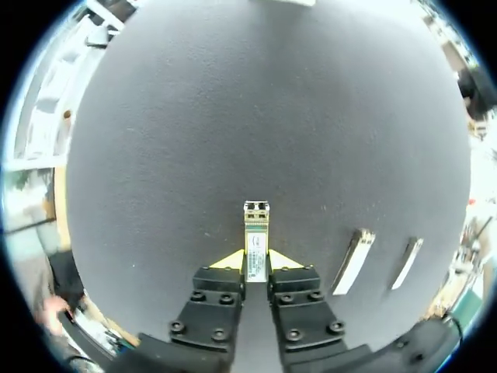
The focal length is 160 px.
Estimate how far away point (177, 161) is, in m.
0.102
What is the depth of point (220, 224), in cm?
10.4
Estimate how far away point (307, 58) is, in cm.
9.0
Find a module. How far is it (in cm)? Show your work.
Location: (255, 225)
Endpoints: (245, 241), (268, 241)
Apparent size = 268 - 245 = 23 px
True size: about 1.5 cm
Distance from the camera = focal length * true size / apparent size = 160 * 1.5 / 23 = 10.4 cm
